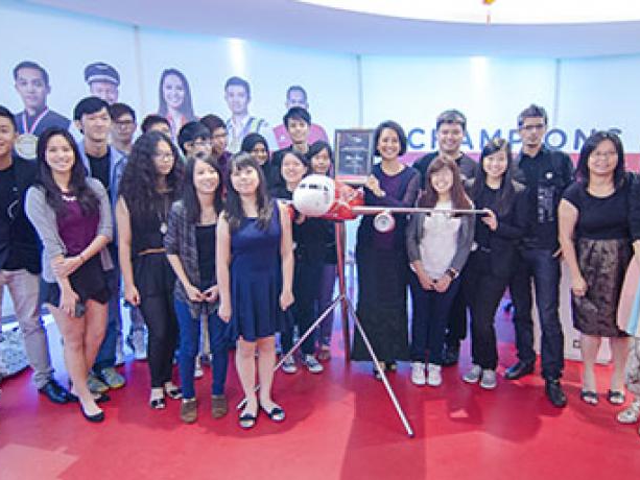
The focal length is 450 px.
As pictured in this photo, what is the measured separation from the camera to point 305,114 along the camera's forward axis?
3328mm

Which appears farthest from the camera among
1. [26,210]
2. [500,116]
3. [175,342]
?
[500,116]

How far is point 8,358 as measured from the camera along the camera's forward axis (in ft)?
10.9

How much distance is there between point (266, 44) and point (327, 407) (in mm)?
4468

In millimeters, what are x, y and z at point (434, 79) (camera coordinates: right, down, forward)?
(1671, -2326, 6490)

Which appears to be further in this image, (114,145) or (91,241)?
(114,145)

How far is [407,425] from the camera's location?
2.47m

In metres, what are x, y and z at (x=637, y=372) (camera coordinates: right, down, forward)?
(1.68, 0.70, 2.33)

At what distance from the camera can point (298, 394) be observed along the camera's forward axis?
2940 millimetres

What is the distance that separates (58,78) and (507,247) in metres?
4.00

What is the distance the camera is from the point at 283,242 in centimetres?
251

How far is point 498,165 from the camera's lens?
2.64m

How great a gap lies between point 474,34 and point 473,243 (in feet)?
10.3

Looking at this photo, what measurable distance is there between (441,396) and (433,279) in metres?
0.76

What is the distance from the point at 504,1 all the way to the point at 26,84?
14.9 feet

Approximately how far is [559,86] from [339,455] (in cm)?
622

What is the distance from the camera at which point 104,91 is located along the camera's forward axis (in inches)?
171

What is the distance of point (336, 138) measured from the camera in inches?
114

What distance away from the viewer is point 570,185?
2641 millimetres

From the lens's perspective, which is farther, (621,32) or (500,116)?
(500,116)

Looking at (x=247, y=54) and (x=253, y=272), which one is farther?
(x=247, y=54)

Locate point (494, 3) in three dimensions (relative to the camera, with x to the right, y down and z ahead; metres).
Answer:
(1.75, -2.38, 4.48)

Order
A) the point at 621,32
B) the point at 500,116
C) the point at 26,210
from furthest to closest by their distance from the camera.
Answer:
the point at 500,116 > the point at 621,32 > the point at 26,210
